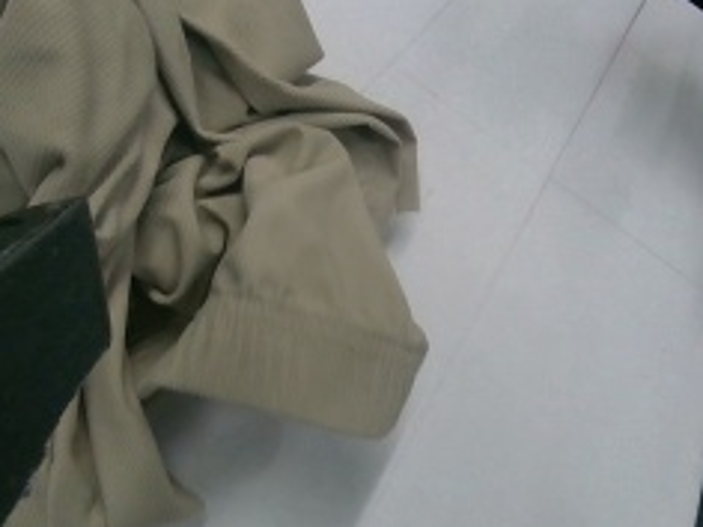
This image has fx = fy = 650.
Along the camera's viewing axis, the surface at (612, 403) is 24.5 centimetres out.
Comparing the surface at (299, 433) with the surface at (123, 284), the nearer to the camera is the surface at (123, 284).
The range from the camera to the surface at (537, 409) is 23.2 centimetres.
